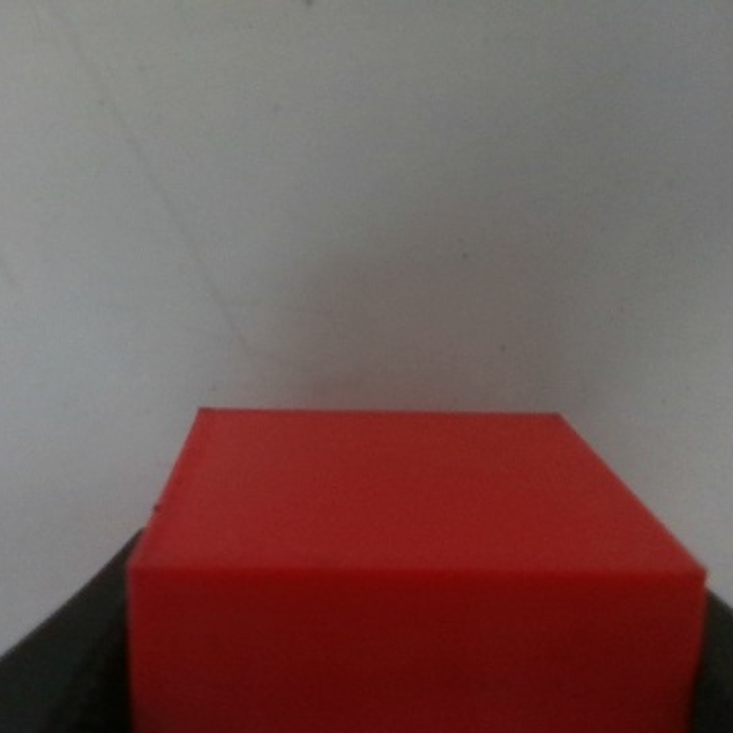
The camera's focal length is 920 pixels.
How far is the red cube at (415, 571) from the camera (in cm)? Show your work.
True span: about 5.4 cm
Edge pixels: (129, 571), (703, 571)
Apparent span = 703 - 129 = 574 px
Depth = focal length * true span / apparent span = 920 * 5.4 / 574 = 8.7 cm
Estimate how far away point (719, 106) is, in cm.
13.8
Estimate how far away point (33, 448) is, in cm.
14.4
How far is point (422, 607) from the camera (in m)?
0.084
